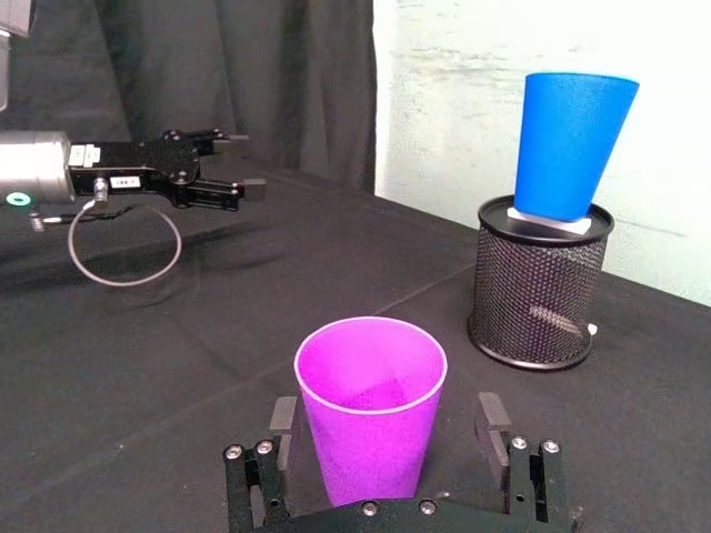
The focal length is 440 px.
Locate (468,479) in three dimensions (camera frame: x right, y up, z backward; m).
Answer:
(0.058, -0.109, -0.223)

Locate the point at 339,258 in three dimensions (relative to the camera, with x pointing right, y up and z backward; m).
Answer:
(-0.016, 0.010, -0.468)

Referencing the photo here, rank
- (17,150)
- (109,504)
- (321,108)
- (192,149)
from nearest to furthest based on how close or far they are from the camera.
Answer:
(109,504)
(17,150)
(192,149)
(321,108)

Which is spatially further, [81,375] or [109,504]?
[81,375]

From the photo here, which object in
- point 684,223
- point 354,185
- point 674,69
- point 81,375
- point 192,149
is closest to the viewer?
point 81,375

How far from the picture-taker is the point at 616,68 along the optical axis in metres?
0.621

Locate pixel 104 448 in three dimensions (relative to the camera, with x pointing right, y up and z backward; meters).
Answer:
(-0.139, -0.101, -0.241)

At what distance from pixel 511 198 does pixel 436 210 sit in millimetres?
642

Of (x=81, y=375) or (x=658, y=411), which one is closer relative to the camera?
(x=658, y=411)

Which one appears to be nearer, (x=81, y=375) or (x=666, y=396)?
(x=666, y=396)

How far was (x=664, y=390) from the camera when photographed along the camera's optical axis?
280mm

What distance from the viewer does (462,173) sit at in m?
0.876

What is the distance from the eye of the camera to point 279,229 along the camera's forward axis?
0.542 m

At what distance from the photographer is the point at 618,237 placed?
689 mm

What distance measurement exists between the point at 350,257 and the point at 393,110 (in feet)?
1.980

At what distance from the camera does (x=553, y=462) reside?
0.130m

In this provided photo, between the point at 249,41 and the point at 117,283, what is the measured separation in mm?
577

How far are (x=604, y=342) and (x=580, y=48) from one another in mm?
521

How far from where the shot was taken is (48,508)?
209mm

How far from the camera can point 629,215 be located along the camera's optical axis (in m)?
0.666

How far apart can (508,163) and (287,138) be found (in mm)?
446

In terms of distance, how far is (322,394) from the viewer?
8.25 inches

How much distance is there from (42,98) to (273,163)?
375 mm
